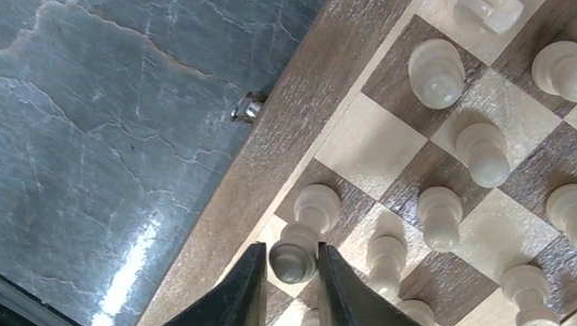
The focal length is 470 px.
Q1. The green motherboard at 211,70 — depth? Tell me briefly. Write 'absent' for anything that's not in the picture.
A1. absent

Q2. Tell me the distance from the viewpoint to the surface at 263,220. Answer in a sentence.
A2. From the viewpoint of this photo, the surface at 263,220 is 0.195 m away.

Q3. Find a cream pawn and give the pixel. Write 'absent' for anything that's not in the picture.
A3. 291,262

